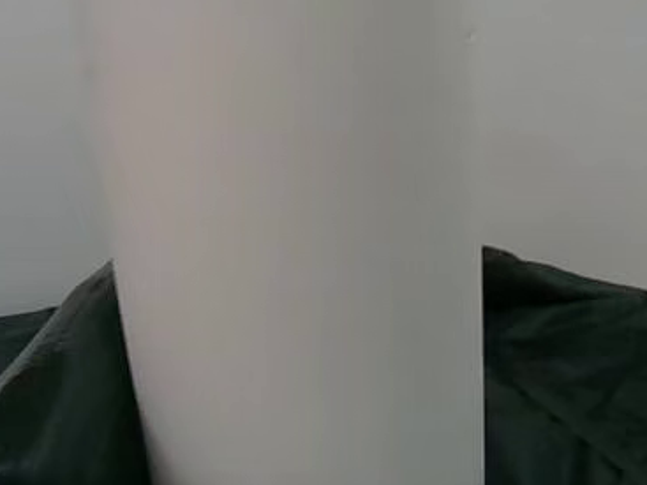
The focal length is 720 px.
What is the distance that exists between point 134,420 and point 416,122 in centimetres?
3.7

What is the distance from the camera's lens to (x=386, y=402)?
6.4 centimetres

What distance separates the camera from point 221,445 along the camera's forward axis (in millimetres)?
65

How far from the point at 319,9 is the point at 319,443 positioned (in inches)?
1.44

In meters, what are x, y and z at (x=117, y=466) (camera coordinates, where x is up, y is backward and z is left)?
(-0.019, -0.064, 0.017)

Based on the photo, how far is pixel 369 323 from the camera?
0.062 metres

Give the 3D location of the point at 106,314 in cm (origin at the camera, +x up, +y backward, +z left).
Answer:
(-0.7, -7.1, 2.0)

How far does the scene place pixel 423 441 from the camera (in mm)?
67

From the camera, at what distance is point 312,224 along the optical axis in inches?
2.34

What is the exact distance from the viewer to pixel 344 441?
0.208 ft

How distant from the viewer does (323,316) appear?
2.40 inches

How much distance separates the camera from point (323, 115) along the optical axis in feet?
0.190

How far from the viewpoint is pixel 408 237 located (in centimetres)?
6.1

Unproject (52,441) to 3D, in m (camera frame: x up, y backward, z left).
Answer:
(-0.016, -0.059, 0.021)

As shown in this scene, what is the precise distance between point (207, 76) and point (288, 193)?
1.1 cm
